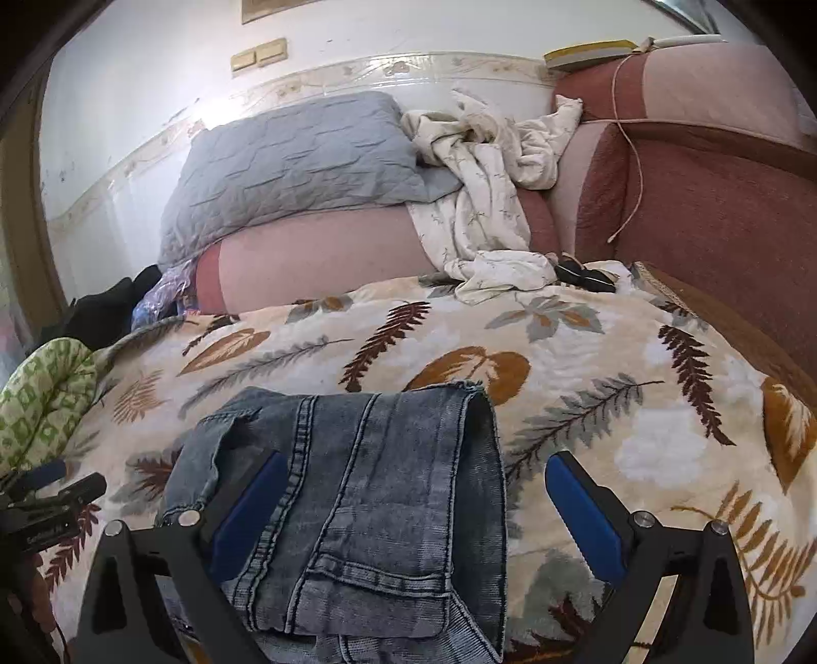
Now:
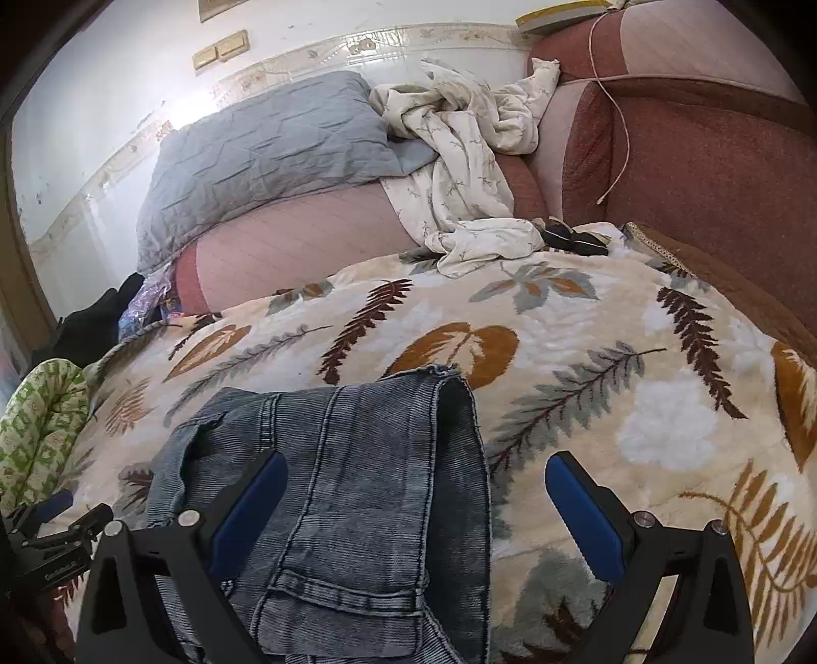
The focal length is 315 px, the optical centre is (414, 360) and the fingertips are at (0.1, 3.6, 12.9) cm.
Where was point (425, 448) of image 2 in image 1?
[450, 454]
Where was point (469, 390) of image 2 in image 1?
[491, 406]
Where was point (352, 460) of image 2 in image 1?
[383, 460]
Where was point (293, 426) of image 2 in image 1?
[330, 426]
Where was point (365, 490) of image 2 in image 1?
[395, 487]
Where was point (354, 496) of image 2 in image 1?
[384, 492]
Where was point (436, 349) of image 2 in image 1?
[454, 369]
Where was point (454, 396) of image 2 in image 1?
[478, 409]
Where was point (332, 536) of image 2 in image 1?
[367, 525]
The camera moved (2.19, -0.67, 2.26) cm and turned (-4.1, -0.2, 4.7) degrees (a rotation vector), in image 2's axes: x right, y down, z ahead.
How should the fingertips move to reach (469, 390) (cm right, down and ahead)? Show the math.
Same point in image 1: (491, 406)
Lens distortion: too large to triangulate
Depth ≈ 18.5 cm
Right of the camera = (x - centre x) · depth / focal length = (469 - 414) · 18.5 / 315 = 3.2 cm
Down from the camera = (y - centre y) · depth / focal length = (390 - 360) · 18.5 / 315 = 1.8 cm
Offset = (right, down, depth) - fingertips = (3.2, 1.8, 18.5) - (0.1, 3.6, 12.9) = (3.1, -1.8, 5.6) cm
Would the fingertips close on that exact spot? no
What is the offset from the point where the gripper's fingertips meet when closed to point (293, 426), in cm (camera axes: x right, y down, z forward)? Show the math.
Same point in image 1: (330, 426)
Lens distortion: too large to triangulate
Depth ≈ 17.5 cm
Right of the camera ≈ -7.2 cm
Down from the camera ≈ 3.9 cm
Offset = (right, down, depth) - fingertips = (-7.2, 3.9, 17.5) - (0.1, 3.6, 12.9) = (-7.3, 0.3, 4.6) cm
Would the fingertips close on that exact spot? no
